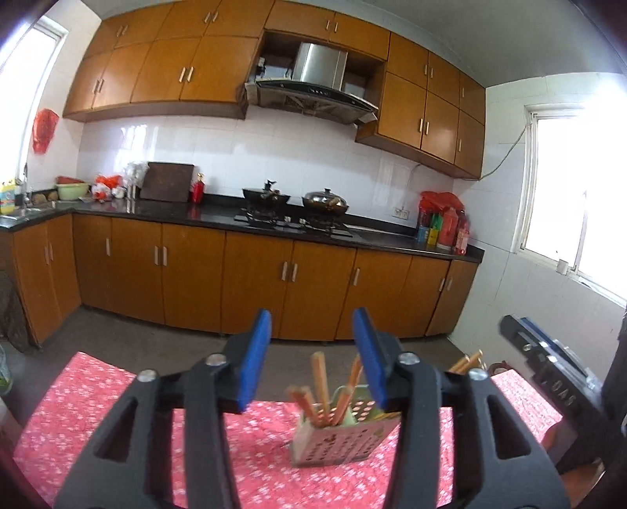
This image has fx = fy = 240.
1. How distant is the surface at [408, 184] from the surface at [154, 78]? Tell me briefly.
About 7.3 ft.
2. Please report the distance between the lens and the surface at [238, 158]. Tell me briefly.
5.4 ft from the camera.
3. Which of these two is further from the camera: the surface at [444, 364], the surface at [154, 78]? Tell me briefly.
Looks like the surface at [444, 364].
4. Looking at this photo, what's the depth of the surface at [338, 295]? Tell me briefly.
Approximately 4.9 ft.
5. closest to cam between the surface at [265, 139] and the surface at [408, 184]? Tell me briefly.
The surface at [265, 139], I think.
